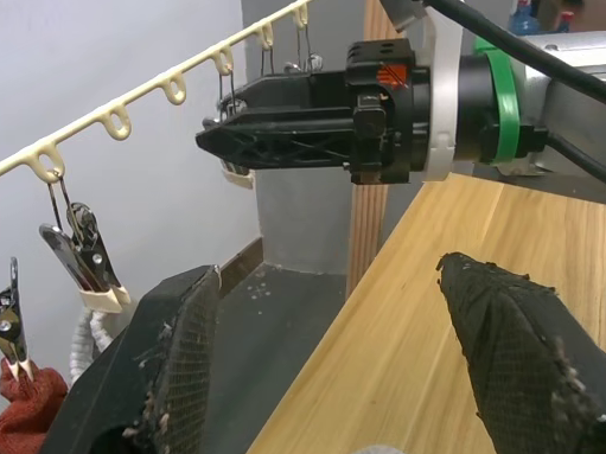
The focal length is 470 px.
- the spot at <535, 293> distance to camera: 78 millimetres
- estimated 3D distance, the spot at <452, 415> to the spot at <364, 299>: 139 millimetres
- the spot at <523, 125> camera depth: 192 millimetres
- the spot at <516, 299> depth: 76 millimetres
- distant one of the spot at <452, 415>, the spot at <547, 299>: the spot at <452, 415>
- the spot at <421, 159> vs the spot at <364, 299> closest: the spot at <421, 159>
